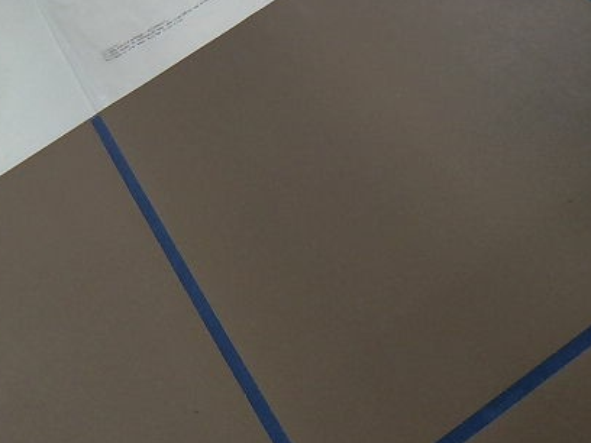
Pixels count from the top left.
Behind the point at 417,311, at a greater camera distance, sits the point at 233,191, by 7.8 cm.
The scene depth at the point at 204,23 is 78.0 cm.
Of the point at 64,48 and the point at 265,15, the camera is farther from the point at 64,48.
Measured from the camera, the point at 60,193 is 58.2 cm away.
The camera is separated from the point at 254,265 by 50.9 cm.
